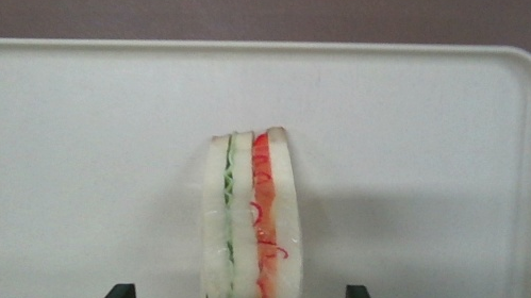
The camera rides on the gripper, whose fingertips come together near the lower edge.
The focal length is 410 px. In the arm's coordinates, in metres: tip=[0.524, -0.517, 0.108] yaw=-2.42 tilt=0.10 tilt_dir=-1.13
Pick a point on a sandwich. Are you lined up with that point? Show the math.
Sandwich: at (250, 254)
Going straight down, the gripper lands at: (246, 270)
Offset right in the image ~ 0.002 m
Offset up in the image ~ 0.006 m
Image right, in the arm's axes = (cos(yaw), sin(yaw)) = (cos(-2.42), sin(-2.42)) = (-0.751, -0.661)
Image up, in the arm's axes = (-sin(yaw), cos(yaw)) = (0.661, -0.751)
Move = offset right * image right + offset up * image up = 0.002 * (-0.751, -0.661) + 0.006 * (0.661, -0.751) = (0.002, -0.006) m
New position = tip + move = (0.524, -0.517) + (0.002, -0.006) = (0.526, -0.523) m
Length of the move = sqrt(0.002**2 + (-0.006)**2) = 0.006 m
Lined up (within 0.02 m)? 0.006 < 0.02, so yes
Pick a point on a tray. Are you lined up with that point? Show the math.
Tray: at (60, 148)
Going straight down, the gripper lands at: (246, 270)
Offset right in the image ~ -0.118 m
Offset up in the image ~ 0.056 m
Image right, in the arm's axes = (cos(yaw), sin(yaw)) = (cos(-2.42), sin(-2.42)) = (-0.751, -0.661)
Image up, in the arm's axes = (-sin(yaw), cos(yaw)) = (0.661, -0.751)
Move = offset right * image right + offset up * image up = -0.118 * (-0.751, -0.661) + 0.056 * (0.661, -0.751) = (0.126, 0.036) m
New position = tip + move = (0.524, -0.517) + (0.126, 0.036) = (0.650, -0.481) m
Length of the move = sqrt(0.126**2 + 0.036**2) = 0.131 m
Lined up (within 0.02 m)? 0.131 >= 0.02, so no
